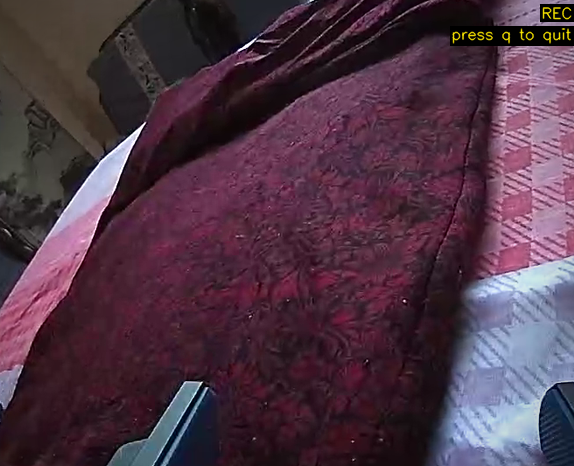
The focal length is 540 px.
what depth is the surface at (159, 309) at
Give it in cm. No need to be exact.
29 centimetres.
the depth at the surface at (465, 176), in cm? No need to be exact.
20 centimetres.
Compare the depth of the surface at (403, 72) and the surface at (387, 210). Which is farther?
The surface at (403, 72).
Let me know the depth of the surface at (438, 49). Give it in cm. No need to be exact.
28 centimetres.
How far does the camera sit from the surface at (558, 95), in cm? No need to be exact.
20 centimetres.
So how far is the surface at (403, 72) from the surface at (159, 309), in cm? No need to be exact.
18 centimetres.
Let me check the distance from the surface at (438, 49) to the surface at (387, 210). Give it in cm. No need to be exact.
13 centimetres.
